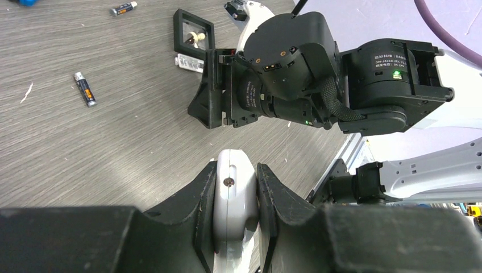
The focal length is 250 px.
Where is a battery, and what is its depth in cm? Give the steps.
Position in the image: (80, 81)
Endpoints: (76, 73), (93, 105)
Span in the image = √((93 − 76)² + (105 − 73)²) = 36 px
Real span ≈ 4.3 cm
Distance = focal length × real span / span in the image = 250 × 4.3 / 36 = 29.9 cm
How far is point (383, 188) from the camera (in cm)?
46.2
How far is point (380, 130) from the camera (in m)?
0.226
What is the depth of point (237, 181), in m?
0.113
